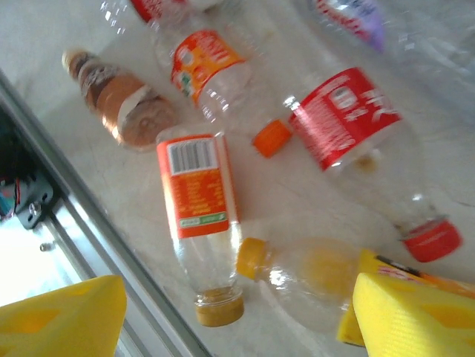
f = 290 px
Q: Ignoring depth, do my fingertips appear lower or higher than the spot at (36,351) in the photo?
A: higher
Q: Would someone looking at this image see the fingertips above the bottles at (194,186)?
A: no
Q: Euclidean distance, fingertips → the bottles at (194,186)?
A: 13.1 centimeters
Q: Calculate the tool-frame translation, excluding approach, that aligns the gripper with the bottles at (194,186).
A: left by 3.1 centimeters, then down by 2.8 centimeters
